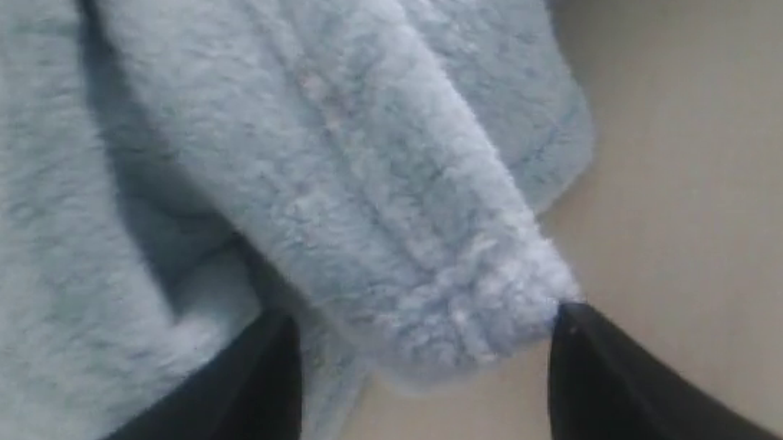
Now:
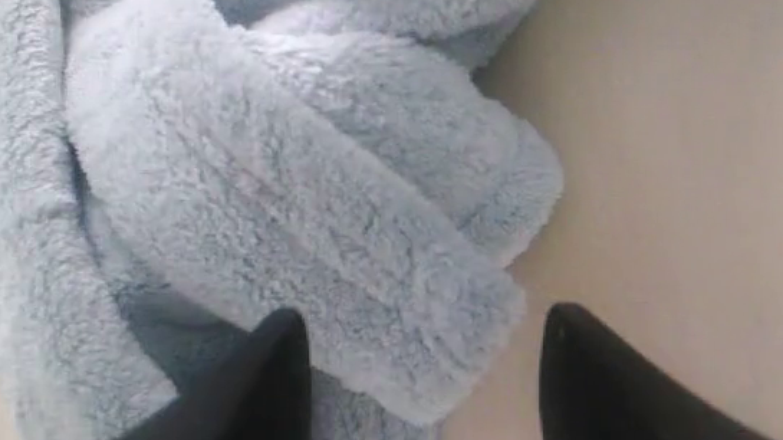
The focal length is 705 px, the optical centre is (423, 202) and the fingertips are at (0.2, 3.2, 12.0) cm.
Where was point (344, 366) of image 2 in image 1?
[341, 316]
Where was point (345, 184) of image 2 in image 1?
[432, 121]
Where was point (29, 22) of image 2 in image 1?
out of view
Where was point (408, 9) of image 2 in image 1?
out of view
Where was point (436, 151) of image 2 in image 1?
[507, 94]
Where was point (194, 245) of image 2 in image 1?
[224, 132]
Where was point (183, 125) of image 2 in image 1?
out of view
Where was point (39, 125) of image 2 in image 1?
out of view
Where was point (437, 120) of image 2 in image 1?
[519, 62]
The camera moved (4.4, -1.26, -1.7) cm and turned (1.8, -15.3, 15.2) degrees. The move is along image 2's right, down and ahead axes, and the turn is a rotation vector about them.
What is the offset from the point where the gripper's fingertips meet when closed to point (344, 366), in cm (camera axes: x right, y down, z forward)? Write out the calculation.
Same point in image 1: (341, 316)
Lens distortion: small
With the camera's turn undone = (341, 316) rotated by (-1.8, 15.3, -15.2) degrees = (565, 333)
Disparity in x = 565 - 344 = 221 px
Pixels from centre = 565 - 423 = 142 px
Depth = (focal length × move right - pixels from centre × move ahead) / disparity = (705 × 4.4 - 142 × (-1.7)) / 221 = (3102 - (-241.4)) / 221 = 3343.4 / 221 = 15.1 cm
Right of the camera = (x - centre x) × depth / focal length = (344 - 423) × 15.1 / 705 = -1.7 cm
Down from the camera = (y - centre y) × depth / focal length = (366 - 202) × 15.1 / 705 = 3.5 cm
Offset = (right, down, depth) - fingertips = (-1.7, 3.5, 15.1) - (0.2, 3.2, 12.0) = (-1.9, 0.3, 3.1) cm
Between the fingers? no
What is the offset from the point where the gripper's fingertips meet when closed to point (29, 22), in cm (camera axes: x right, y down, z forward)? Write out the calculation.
Same point in image 1: out of view, so can't triangulate
Depth by eye ≈ 19.5 cm
Right of the camera = (x - centre x) × depth / focal length = (29 - 423) × 19.5 / 705 = -10.9 cm
Down from the camera = (y - centre y) × depth / focal length = (22 - 202) × 19.5 / 705 = -5.0 cm
Offset = (right, down, depth) - fingertips = (-10.9, -5.0, 19.5) - (0.2, 3.2, 12.0) = (-11.1, -8.2, 7.5) cm
Between the fingers? no
